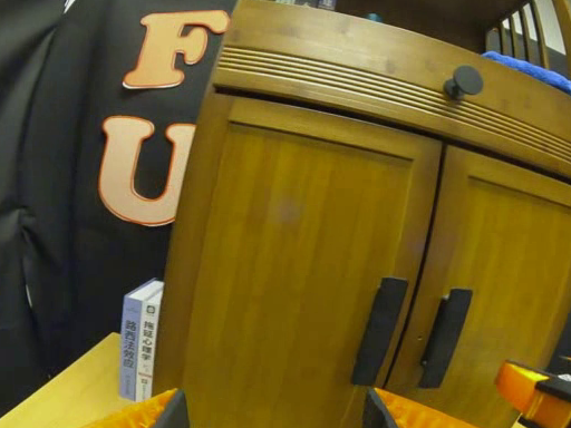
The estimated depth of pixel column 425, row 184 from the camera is 25.5 centimetres.
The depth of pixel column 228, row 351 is 26.0 centimetres.
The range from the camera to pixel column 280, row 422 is 26.7 centimetres.
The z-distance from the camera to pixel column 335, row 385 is 26.5 centimetres.
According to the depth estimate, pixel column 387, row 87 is 24.7 centimetres from the camera.
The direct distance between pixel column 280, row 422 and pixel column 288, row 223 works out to 20.3 centimetres.
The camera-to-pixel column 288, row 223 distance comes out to 25.4 centimetres.
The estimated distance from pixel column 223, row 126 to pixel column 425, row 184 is 15.7 centimetres.
